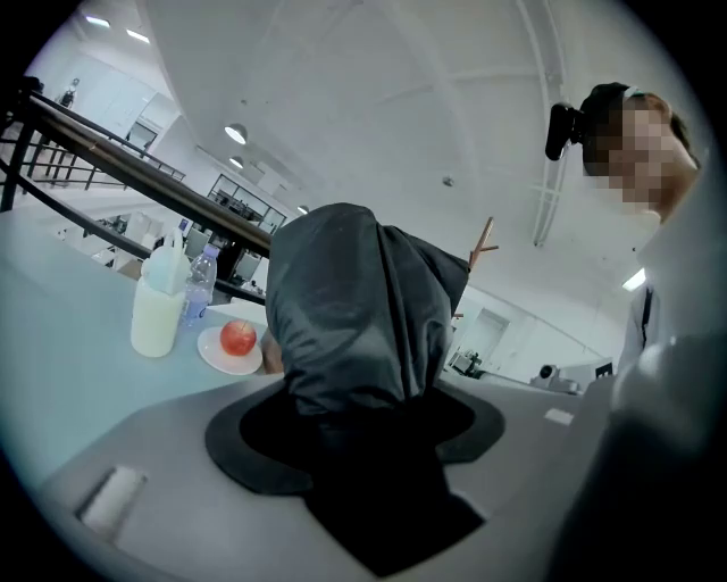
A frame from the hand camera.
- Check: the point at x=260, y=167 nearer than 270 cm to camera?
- No
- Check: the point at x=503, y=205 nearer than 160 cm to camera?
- No
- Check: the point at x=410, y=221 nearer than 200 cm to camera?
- No
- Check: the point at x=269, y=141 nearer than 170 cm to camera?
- No
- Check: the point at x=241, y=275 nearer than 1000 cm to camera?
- Yes
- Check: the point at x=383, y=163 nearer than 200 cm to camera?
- No
